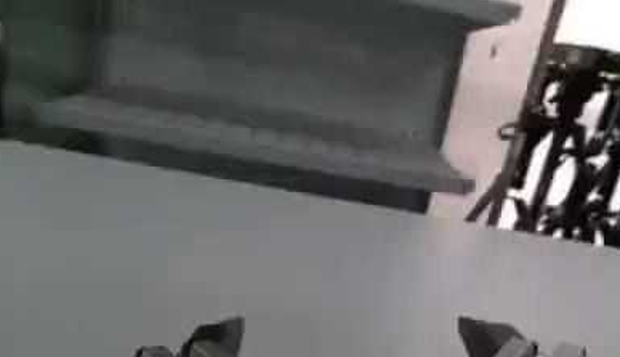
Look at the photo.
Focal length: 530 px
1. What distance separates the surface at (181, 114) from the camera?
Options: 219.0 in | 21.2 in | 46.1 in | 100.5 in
46.1 in
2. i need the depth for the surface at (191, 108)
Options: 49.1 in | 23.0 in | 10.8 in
49.1 in
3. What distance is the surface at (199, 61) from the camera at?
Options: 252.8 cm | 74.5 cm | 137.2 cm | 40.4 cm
137.2 cm
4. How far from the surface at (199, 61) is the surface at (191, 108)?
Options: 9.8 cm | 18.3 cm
18.3 cm
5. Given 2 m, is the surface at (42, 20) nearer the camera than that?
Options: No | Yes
Yes
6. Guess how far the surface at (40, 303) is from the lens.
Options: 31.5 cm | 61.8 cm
31.5 cm
